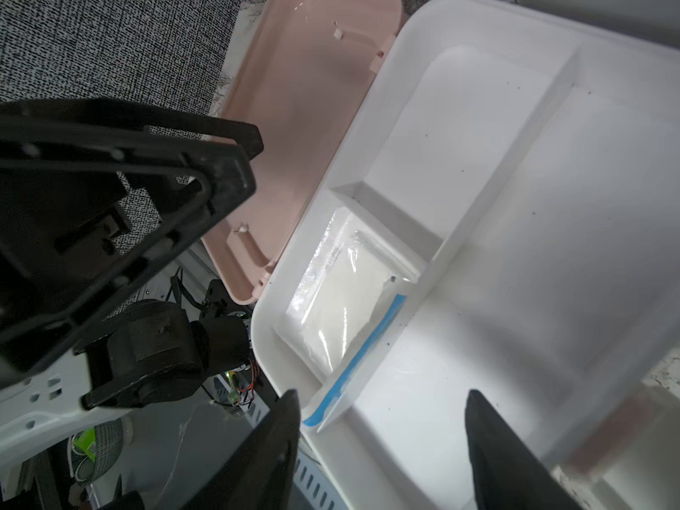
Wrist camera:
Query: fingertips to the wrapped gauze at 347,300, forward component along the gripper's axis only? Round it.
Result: 8 cm
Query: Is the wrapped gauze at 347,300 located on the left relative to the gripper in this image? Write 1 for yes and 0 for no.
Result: 1
